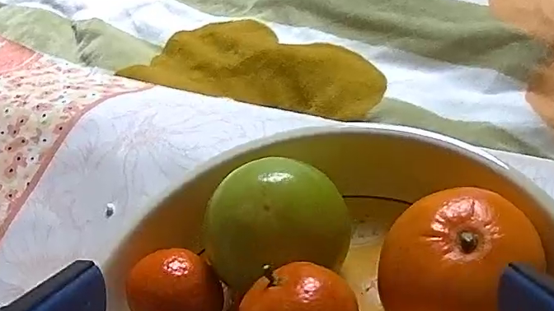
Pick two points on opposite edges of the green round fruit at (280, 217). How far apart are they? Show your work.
Real span ≈ 5.2 cm
Edges: (204, 237), (344, 202)
Span in the image = sqrt((344 - 204)^2 + (237 - 202)^2) = 144 px
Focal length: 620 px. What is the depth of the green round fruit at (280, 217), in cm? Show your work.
Depth = focal length * real span / span in the image = 620 * 5.2 / 144 = 22.4 cm
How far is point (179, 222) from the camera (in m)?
0.247
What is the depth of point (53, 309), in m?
0.105
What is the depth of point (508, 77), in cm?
51.5
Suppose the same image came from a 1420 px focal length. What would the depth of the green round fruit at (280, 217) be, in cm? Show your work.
Depth = focal length * real span / span in the image = 1420 * 5.2 / 144 = 51.3 cm
